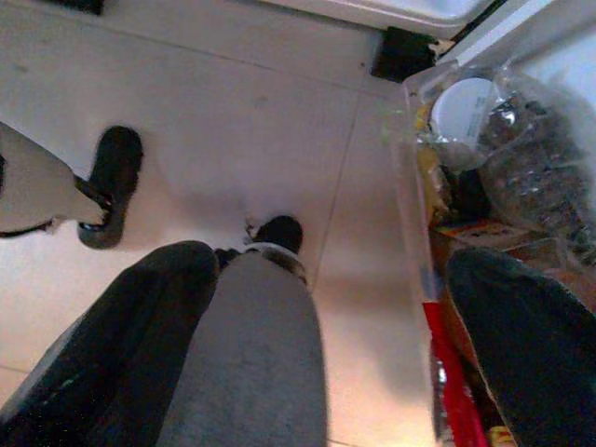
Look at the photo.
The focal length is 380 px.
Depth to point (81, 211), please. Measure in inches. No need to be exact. 20 inches
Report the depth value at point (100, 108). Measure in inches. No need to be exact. 23 inches
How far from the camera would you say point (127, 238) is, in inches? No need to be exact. 24 inches
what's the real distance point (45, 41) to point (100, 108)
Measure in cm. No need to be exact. 12 centimeters
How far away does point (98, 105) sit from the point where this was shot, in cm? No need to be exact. 58 centimeters
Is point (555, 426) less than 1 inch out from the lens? No
